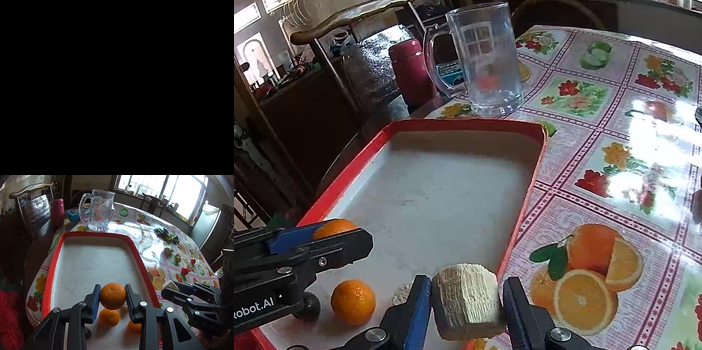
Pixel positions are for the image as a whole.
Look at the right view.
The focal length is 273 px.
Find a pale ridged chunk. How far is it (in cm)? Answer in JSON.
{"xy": [467, 300], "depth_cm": 10.5}
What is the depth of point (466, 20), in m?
0.268
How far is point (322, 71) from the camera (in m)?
0.904
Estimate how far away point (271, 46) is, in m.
3.126
